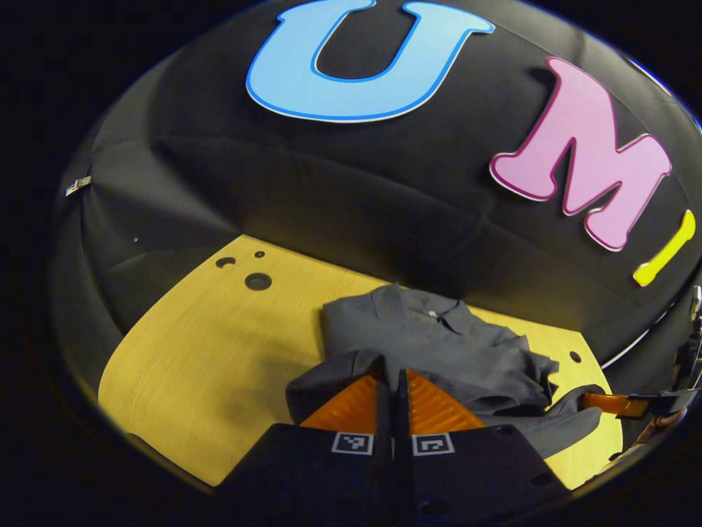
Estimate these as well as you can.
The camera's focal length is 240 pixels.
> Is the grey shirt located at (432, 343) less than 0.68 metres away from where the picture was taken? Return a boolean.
true
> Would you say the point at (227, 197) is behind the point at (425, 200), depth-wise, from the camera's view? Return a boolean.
true
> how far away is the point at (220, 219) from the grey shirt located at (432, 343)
0.58 metres
